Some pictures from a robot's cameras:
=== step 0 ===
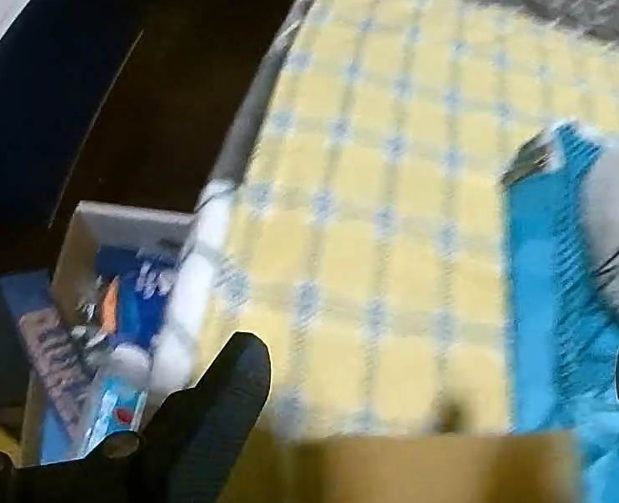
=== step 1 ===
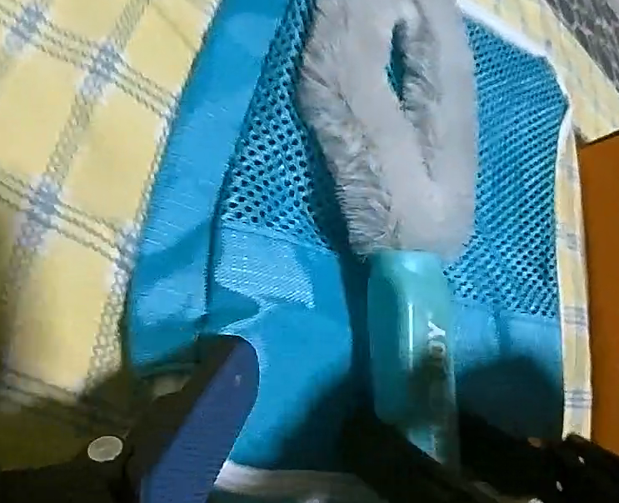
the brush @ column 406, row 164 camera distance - 16.6 centimetres
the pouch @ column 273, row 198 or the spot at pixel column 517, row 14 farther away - the spot at pixel column 517, row 14
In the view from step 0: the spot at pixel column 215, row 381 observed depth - 10.0 centimetres
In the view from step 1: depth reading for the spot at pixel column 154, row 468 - 7.5 centimetres
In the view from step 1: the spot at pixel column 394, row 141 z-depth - 16.5 centimetres
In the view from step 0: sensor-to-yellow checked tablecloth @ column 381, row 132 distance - 24.9 centimetres
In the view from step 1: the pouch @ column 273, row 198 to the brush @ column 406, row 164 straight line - 4.7 centimetres
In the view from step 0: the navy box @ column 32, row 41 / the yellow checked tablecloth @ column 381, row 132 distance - 48.1 centimetres
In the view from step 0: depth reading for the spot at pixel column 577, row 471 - 12.7 centimetres
